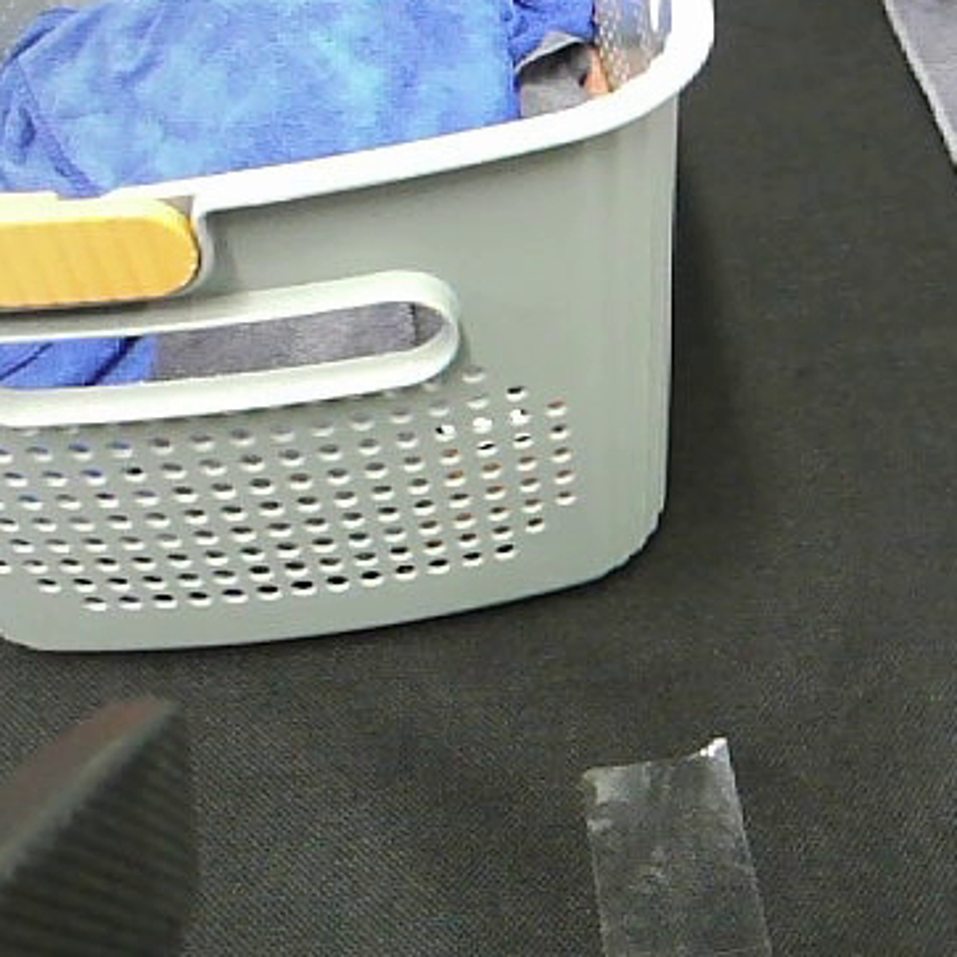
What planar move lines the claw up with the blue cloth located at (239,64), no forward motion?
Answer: 0.137 meters to the left, then 0.035 meters up.
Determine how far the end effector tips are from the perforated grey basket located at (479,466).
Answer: 0.240 meters.
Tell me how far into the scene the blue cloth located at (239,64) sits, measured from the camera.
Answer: 0.487 meters.
